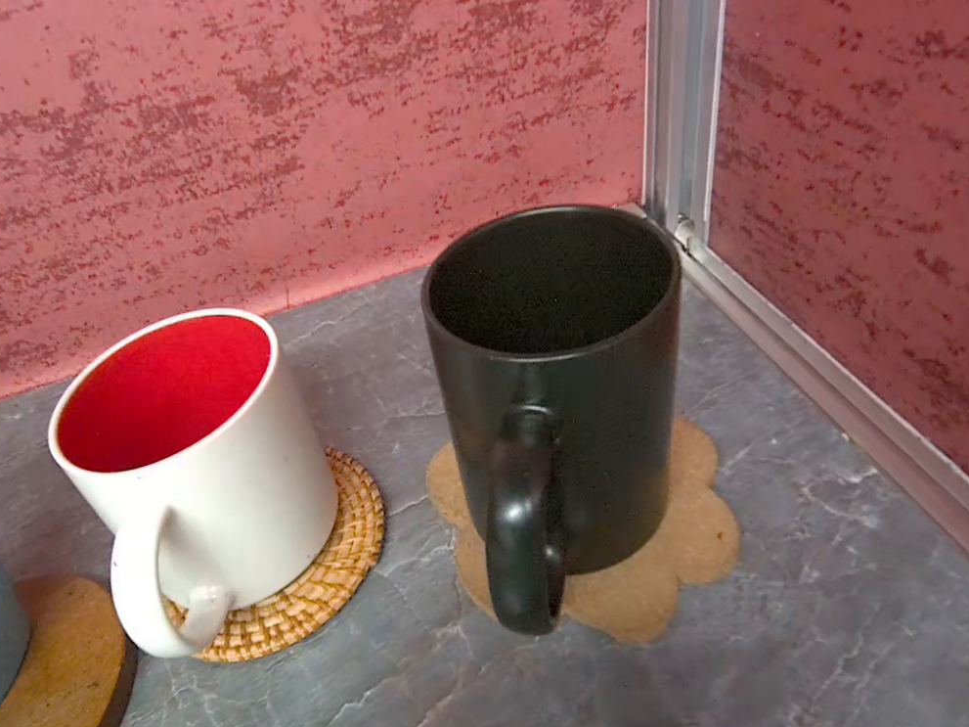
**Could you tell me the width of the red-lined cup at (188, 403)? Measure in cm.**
8 cm

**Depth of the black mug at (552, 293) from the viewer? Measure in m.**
0.25 m

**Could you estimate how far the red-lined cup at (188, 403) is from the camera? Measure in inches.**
11 in

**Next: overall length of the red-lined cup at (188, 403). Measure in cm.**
11 cm

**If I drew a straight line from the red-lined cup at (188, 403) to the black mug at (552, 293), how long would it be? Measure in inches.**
6 in

